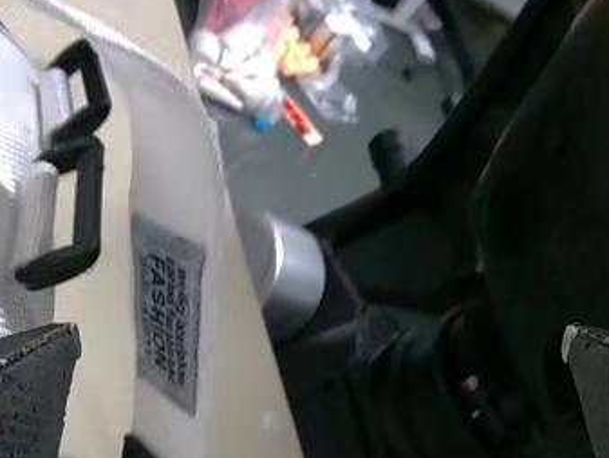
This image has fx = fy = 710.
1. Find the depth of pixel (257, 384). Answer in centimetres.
Approx. 20.2 centimetres.
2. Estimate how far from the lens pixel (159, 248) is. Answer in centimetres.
Approx. 13.5 centimetres.
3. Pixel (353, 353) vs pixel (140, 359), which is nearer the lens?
Pixel (140, 359).
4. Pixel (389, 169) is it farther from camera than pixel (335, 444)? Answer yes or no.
Yes.
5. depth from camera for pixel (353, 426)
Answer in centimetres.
Approx. 32.0 centimetres.
